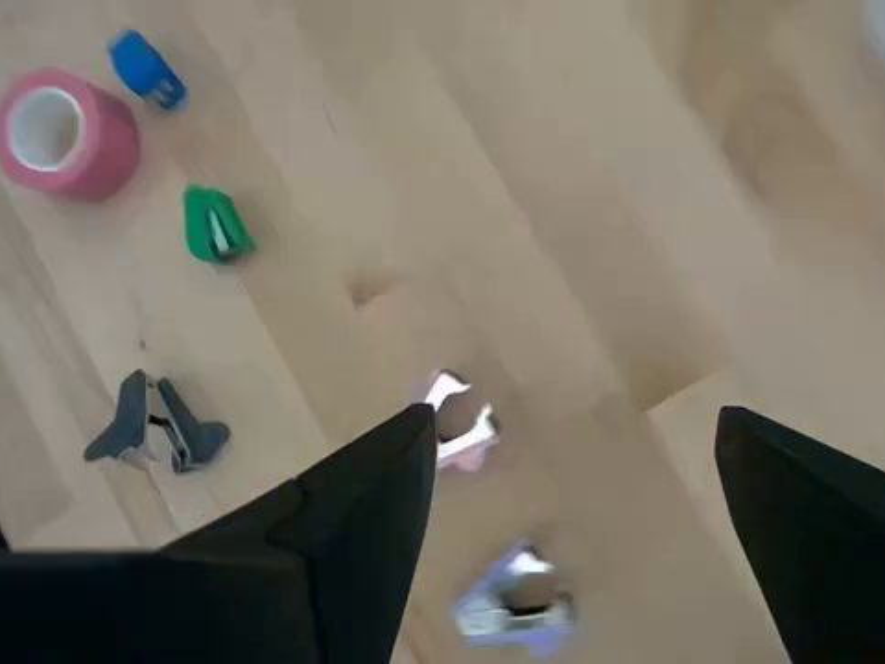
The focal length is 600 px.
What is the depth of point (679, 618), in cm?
27.2
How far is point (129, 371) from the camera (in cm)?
31.6
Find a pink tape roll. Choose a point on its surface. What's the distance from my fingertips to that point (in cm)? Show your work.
Where the fingertips would meet: pixel (584, 431), depth ≈ 10.9 cm
Pink tape roll: pixel (69, 137), depth ≈ 31.4 cm
Ahead = object depth - fingertip depth = 31.4 - 10.9 = 20.5 cm
Right of the fingertips ≈ -25.2 cm
Down from the fingertips ≈ -12.0 cm
Total distance = √(ahead² + right² + down²) = √(20.5² + (-25.2)² + (-12.0)²) = 34.6 cm
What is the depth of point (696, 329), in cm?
27.7
